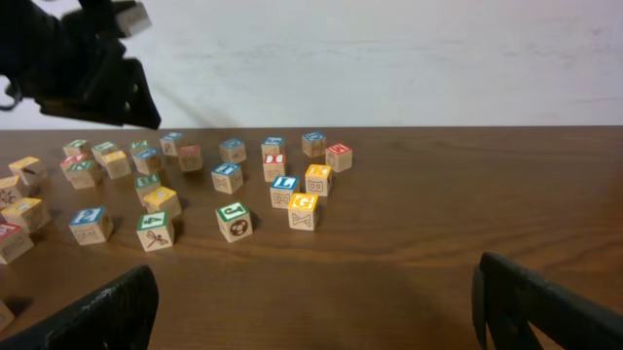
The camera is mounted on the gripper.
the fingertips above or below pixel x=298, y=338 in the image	Above.
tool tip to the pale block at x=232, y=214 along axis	8.8 inches.
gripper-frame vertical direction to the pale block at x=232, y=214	Down.
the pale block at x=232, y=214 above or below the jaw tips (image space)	Above.
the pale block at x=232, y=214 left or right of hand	Left.
